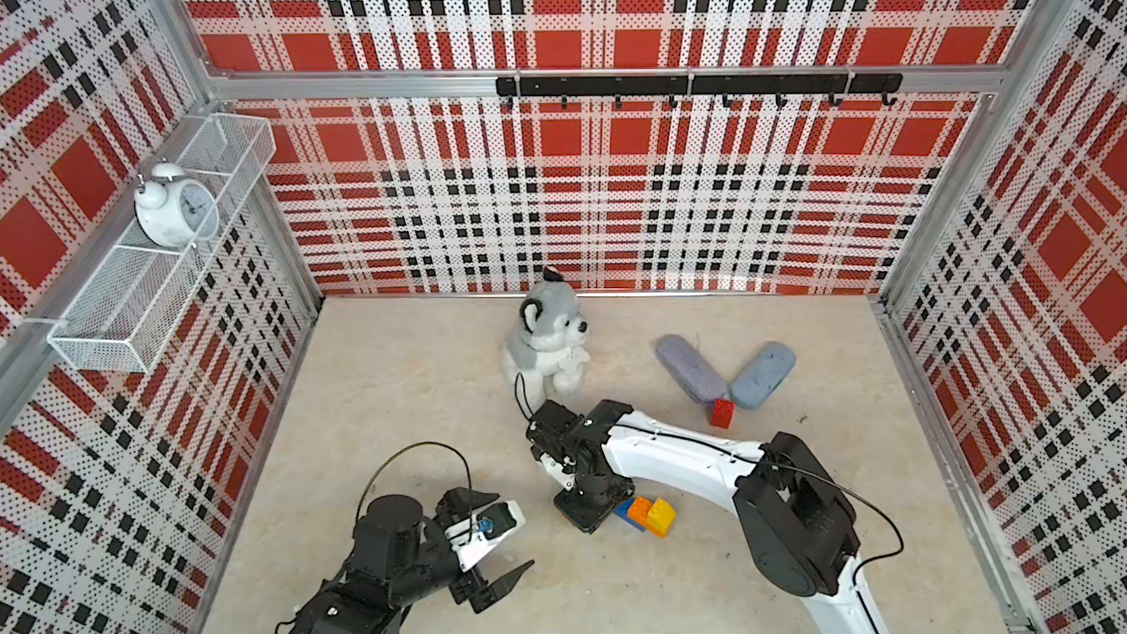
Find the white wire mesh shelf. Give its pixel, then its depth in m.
(117, 319), 0.694 m
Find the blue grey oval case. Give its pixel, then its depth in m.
(772, 362), 1.090 m
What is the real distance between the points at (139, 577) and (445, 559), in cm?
42.8
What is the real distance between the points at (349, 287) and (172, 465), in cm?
51.7
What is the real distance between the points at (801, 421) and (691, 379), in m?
0.20
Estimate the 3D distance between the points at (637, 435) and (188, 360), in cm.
67.7
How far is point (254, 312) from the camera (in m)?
1.07
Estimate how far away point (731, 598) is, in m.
0.86
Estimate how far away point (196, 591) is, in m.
0.90
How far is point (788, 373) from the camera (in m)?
1.10
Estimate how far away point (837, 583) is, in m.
0.56
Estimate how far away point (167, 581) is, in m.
0.83
